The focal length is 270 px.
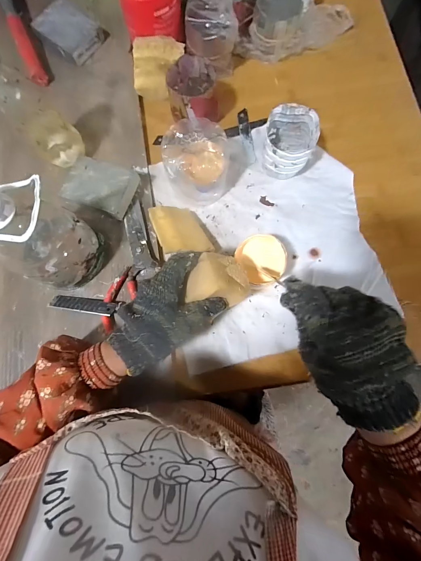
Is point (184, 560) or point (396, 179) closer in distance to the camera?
point (184, 560)

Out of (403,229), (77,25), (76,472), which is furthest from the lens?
(77,25)

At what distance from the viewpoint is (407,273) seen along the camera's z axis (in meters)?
0.383

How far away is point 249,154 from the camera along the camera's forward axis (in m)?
0.419

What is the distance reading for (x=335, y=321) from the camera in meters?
0.210

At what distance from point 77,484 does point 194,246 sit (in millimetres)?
258

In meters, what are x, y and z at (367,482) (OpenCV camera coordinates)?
(0.137, 0.177, 0.238)

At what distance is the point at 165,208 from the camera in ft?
1.209

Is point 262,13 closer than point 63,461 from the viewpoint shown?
No

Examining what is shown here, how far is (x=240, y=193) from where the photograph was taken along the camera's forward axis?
410 millimetres

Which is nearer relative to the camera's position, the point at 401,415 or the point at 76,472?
the point at 76,472

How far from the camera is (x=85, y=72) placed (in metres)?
0.444

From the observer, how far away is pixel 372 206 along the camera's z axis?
40.6 centimetres

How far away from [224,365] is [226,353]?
0.017 metres

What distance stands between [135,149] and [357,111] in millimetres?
353

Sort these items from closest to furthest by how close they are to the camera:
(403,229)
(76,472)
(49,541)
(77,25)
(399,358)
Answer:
(49,541), (76,472), (399,358), (403,229), (77,25)

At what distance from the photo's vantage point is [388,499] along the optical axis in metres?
0.217

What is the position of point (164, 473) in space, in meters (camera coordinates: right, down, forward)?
(-0.033, 0.136, 0.192)

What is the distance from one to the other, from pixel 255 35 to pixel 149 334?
482mm

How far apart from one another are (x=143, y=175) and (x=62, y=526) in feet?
1.297

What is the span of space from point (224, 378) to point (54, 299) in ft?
0.850

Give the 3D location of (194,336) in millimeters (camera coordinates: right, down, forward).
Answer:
(-22, 77, 371)

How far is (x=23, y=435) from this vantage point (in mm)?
239
